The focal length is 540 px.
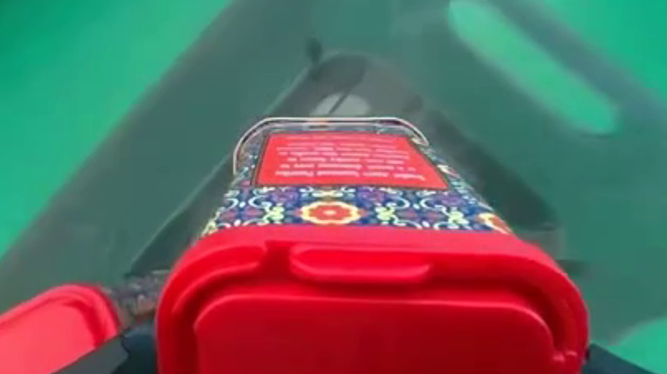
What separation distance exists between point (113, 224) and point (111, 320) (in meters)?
0.102

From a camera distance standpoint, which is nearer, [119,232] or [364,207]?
[364,207]

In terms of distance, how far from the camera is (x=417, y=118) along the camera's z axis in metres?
0.214

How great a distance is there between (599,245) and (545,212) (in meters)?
0.023

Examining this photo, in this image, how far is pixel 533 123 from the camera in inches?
8.54

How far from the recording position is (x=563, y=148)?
21.6 centimetres

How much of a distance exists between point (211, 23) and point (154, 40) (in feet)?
0.086

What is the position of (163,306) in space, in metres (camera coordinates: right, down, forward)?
(-0.019, 0.014, 0.059)

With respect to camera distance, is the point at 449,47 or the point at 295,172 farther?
the point at 449,47

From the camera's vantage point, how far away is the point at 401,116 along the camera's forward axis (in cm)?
21.4

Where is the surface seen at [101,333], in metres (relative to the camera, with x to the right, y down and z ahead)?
(-0.054, 0.034, 0.119)

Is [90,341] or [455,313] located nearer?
[455,313]

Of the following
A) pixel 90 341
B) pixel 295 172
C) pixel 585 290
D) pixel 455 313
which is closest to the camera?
pixel 455 313

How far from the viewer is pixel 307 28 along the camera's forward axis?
0.219m

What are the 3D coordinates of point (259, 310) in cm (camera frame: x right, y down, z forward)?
(-0.8, 1.3, 5.5)

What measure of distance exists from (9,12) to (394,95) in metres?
0.174

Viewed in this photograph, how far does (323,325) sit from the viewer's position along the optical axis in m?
0.056

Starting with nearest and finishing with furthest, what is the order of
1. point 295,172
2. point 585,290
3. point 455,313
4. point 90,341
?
point 455,313 → point 295,172 → point 90,341 → point 585,290

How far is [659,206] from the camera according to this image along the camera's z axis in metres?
0.215

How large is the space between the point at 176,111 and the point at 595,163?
0.165 m

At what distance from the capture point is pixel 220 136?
21.7 centimetres

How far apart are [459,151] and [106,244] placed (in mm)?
146

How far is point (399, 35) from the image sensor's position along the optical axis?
0.218 metres
